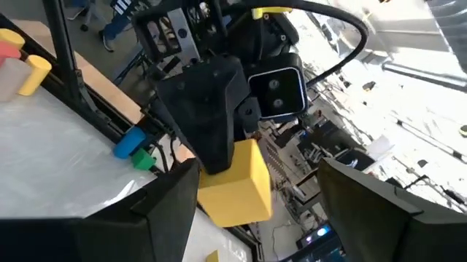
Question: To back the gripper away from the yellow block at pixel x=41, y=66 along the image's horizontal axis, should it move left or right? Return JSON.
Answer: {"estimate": "right"}

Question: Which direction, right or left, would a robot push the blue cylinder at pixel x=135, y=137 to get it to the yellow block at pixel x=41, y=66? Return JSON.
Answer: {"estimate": "left"}

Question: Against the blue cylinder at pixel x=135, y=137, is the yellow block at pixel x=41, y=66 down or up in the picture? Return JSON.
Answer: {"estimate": "up"}

